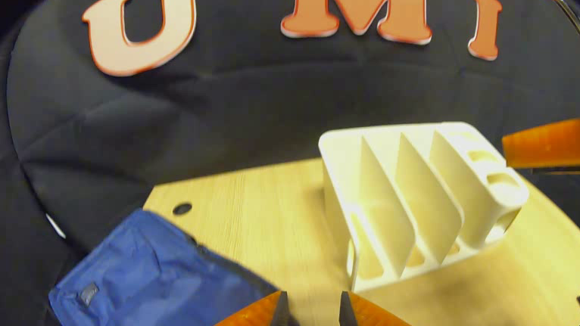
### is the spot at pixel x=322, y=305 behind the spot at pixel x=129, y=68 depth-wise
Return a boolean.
False

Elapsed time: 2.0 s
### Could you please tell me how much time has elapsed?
The elapsed time is 2.0 s.

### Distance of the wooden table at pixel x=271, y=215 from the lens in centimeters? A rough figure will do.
Around 54 centimetres.

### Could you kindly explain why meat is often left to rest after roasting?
Resting lets the juices settle back into the meat so that it stays moist when sliced.

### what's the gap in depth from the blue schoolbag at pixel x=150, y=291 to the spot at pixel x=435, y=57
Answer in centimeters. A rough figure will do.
Around 22 centimetres.

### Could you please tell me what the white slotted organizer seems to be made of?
Smooth, rigid plastic

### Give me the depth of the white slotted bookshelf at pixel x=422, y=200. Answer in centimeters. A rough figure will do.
Around 39 centimetres.

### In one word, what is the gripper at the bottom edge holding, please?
Nothing

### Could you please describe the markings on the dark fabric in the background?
The dark fabric has large orange letters with pale borders on it.

